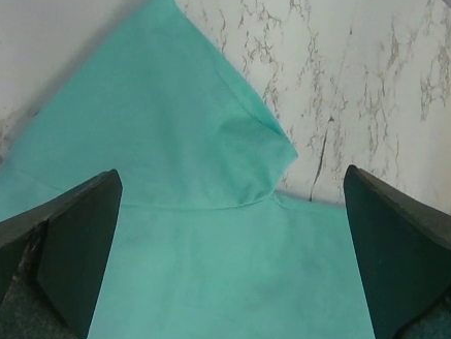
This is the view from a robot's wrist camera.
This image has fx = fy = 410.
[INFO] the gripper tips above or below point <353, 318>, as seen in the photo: above
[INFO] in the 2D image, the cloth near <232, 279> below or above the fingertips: below
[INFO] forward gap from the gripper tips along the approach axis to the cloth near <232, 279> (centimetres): 3
